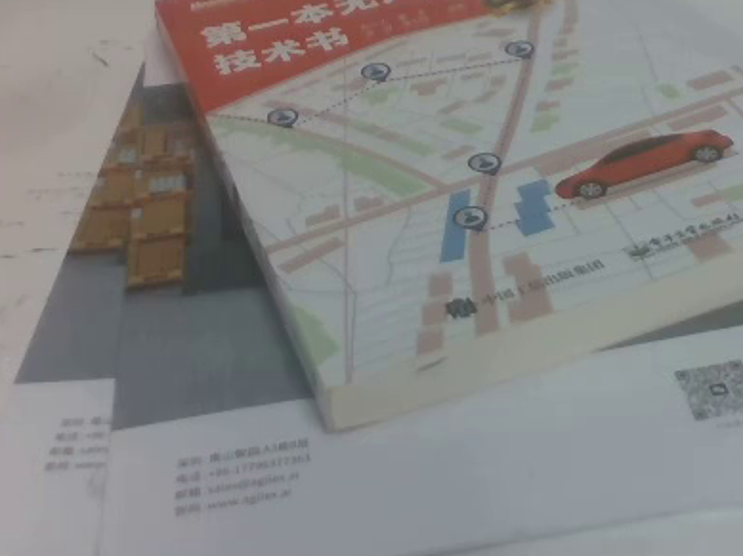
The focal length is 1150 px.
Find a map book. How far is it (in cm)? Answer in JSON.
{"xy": [510, 161], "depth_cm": 36.5}
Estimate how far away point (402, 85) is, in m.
0.404
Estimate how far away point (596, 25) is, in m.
0.429
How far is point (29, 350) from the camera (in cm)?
33.6
